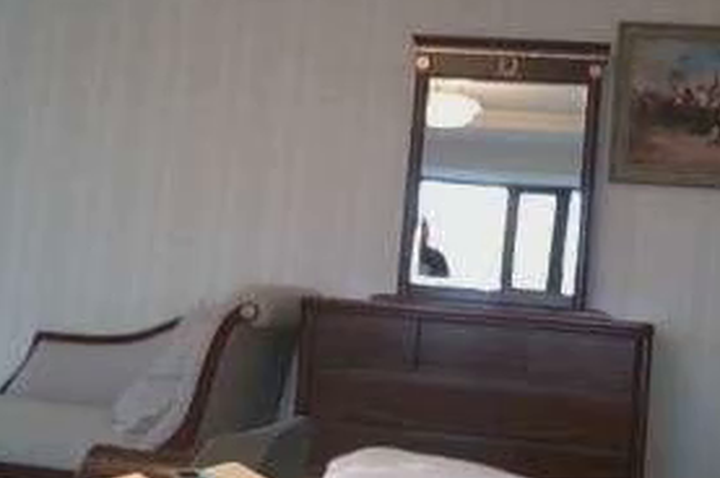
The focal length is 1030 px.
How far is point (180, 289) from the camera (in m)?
3.93
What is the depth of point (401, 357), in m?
3.35
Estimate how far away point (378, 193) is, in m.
3.88
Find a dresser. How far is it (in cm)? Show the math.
Pixel: (500, 385)
Edges: (300, 380), (645, 398)
Size in the image = √((645 − 300)² + (398 − 380)²) = 345 px
Actual size ≈ 112.8 cm
Distance = focal length × actual size ÷ size in the image = 1030 × 112.8 ÷ 345 = 336.8 cm
